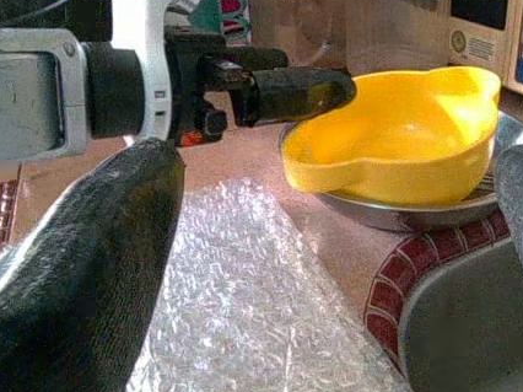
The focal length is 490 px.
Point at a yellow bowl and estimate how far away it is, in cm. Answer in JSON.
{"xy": [411, 143], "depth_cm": 32.5}
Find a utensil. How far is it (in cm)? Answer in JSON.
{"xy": [398, 219], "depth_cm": 26.3}
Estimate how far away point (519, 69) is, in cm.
38.5
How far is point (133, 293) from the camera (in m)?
0.072
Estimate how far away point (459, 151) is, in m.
0.249
